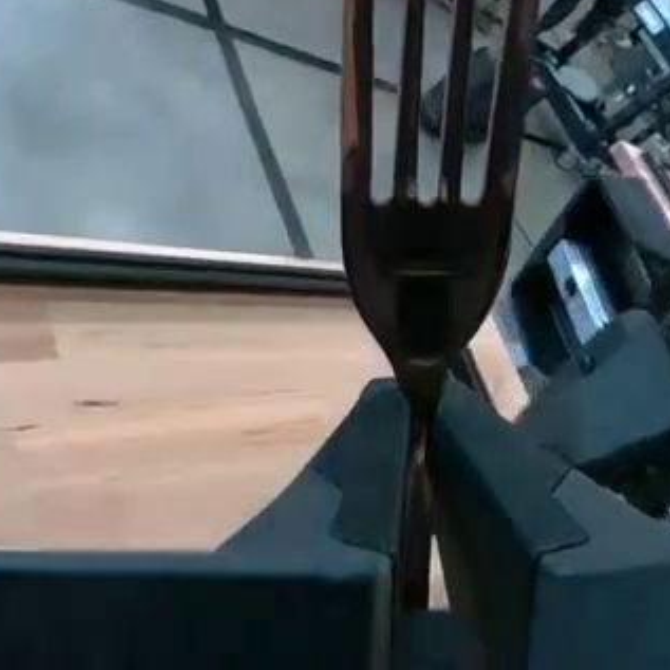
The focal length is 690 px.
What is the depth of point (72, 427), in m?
0.43
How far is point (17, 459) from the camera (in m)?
0.40
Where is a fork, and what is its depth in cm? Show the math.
Pixel: (423, 248)
Edge pixels: (343, 256), (506, 260)
Apparent size = √((506 - 343)² + (260 - 256)²) = 163 px
True size ≈ 2.3 cm
Depth = focal length · true size / apparent size = 690 · 2.3 / 163 = 9.7 cm
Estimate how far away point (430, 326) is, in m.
0.10
